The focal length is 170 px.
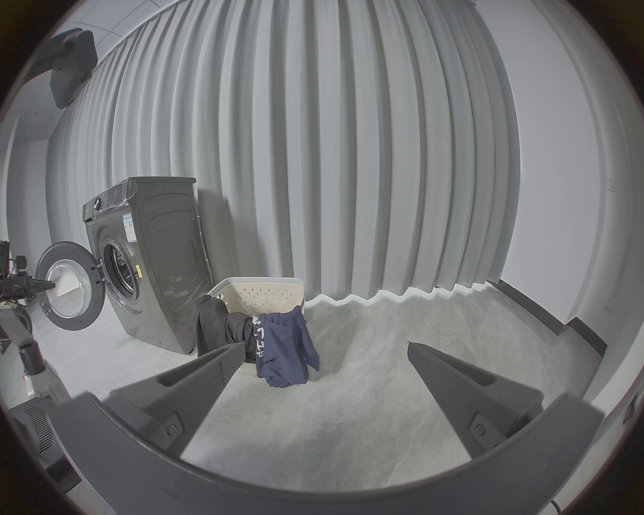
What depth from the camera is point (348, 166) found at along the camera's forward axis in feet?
2.850

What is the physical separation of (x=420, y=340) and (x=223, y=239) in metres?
1.294

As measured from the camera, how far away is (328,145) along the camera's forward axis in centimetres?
84.5

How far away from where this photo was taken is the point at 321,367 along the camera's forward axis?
67.8 centimetres

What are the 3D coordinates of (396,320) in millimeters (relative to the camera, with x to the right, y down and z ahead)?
(436, 378, 952)

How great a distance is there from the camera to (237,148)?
0.831m

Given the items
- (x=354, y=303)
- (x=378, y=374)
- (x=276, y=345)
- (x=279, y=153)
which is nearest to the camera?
(x=276, y=345)

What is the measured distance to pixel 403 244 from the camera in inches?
40.17

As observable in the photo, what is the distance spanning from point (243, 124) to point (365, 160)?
735mm

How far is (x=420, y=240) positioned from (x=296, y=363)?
1.008 meters

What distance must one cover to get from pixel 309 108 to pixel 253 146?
0.384m

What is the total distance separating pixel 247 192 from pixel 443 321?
140.3 cm

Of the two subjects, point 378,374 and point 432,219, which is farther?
point 432,219

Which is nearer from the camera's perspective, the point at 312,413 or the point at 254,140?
the point at 312,413

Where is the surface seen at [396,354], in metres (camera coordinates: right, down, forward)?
(0.344, 0.463, 0.715)

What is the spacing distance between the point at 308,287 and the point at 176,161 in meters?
1.185

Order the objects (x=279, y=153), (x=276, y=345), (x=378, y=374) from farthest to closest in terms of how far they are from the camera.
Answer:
(x=279, y=153) > (x=378, y=374) > (x=276, y=345)

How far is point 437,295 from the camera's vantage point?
3.792ft

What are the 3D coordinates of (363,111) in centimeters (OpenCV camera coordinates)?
(21.5, -76.3, 74.5)

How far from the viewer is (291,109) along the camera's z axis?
757 millimetres

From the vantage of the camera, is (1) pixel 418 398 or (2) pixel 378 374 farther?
(2) pixel 378 374

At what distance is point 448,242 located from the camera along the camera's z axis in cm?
101.4

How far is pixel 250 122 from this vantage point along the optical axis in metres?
0.818
